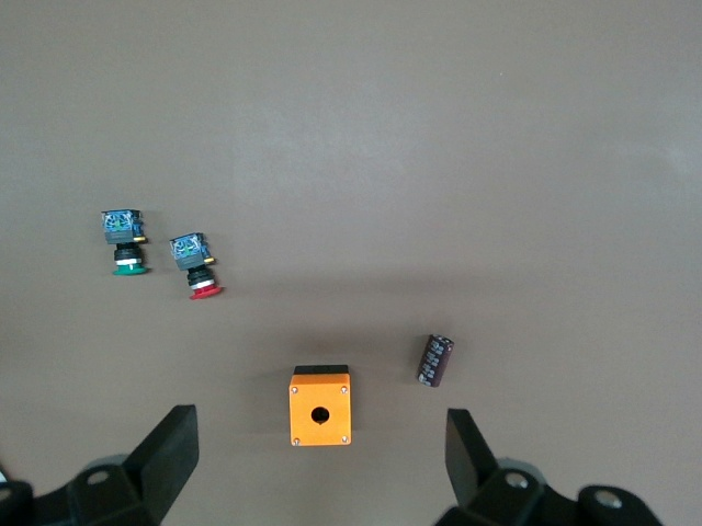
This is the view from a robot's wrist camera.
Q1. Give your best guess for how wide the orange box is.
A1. About 7.2 cm.

